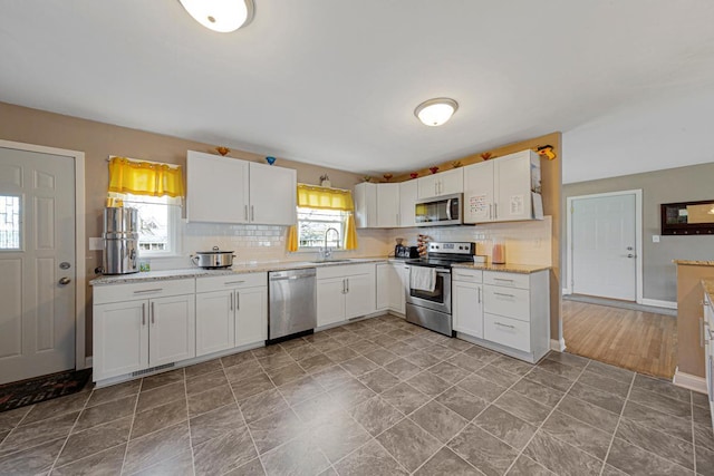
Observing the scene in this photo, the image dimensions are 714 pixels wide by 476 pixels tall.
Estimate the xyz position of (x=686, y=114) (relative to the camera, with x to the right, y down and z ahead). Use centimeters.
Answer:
(311, -117, 253)

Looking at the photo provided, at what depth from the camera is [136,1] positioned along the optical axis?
1.33 m

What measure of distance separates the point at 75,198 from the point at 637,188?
7.81 meters

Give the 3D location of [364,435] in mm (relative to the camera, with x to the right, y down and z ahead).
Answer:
(46, 1240, 1681)

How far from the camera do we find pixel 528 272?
2.61 metres

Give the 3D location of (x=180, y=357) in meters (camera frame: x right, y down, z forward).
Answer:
(-1.68, 1.13, 2.54)

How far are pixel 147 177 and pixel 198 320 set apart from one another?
1.58 metres

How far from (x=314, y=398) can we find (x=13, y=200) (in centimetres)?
306

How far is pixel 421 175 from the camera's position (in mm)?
4535

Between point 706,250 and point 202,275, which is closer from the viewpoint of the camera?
point 202,275

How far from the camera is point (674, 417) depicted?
1.81 metres

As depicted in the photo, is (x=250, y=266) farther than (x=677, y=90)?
Yes

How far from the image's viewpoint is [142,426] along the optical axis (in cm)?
177

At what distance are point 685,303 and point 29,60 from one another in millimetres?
5170

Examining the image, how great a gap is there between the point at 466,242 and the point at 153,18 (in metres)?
3.76

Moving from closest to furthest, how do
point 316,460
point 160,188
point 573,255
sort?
point 316,460 → point 160,188 → point 573,255

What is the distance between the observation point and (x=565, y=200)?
549 centimetres

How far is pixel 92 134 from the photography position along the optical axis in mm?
2607

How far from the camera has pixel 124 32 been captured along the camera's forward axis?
60.0 inches

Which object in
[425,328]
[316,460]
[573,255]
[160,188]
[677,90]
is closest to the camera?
[316,460]

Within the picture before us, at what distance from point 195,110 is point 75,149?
1240mm

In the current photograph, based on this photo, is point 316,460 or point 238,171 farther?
point 238,171

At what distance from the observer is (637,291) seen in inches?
183
